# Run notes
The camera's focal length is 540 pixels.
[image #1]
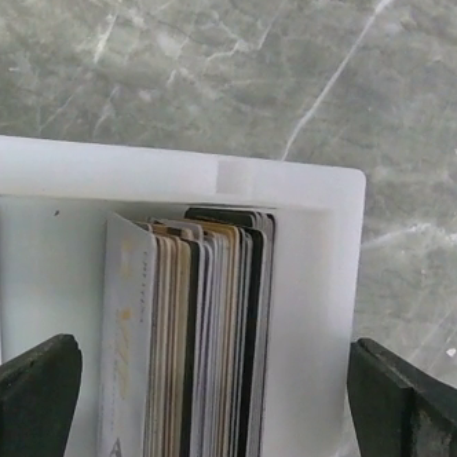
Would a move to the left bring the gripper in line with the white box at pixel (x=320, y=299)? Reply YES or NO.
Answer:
NO
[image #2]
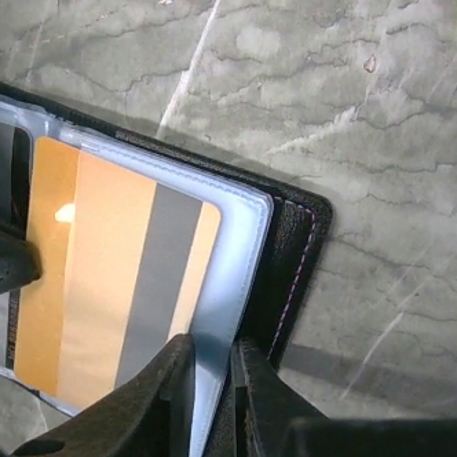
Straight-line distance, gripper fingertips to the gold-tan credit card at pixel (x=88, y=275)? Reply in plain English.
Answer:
Around 4.3 centimetres, I'd say.
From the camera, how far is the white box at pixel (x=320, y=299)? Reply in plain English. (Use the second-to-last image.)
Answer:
It's 13.3 centimetres away.
